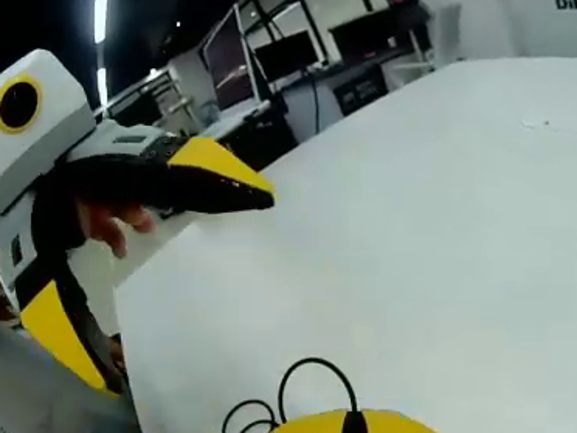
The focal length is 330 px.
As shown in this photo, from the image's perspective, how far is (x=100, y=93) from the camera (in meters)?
4.284

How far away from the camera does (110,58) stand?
3.752 meters

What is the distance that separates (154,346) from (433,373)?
29.2cm

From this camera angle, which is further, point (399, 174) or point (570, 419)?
point (399, 174)

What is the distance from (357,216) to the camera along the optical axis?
35.2 centimetres

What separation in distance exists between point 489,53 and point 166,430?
2.180 m

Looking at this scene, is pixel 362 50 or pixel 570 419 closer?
pixel 570 419

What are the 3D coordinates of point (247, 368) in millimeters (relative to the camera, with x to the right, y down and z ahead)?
(-36, 118, 239)

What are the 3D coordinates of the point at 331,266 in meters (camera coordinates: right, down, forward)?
(0.039, 0.046, 0.299)

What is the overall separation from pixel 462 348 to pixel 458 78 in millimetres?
784

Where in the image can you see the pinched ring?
(315, 377)

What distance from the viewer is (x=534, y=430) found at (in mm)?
101

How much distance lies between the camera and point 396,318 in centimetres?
21.2

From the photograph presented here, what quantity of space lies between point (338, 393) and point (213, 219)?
1.390 ft

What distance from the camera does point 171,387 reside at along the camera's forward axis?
0.846ft

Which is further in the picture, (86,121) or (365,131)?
(365,131)

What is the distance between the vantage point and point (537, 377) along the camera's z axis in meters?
0.123

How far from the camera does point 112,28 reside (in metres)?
3.172
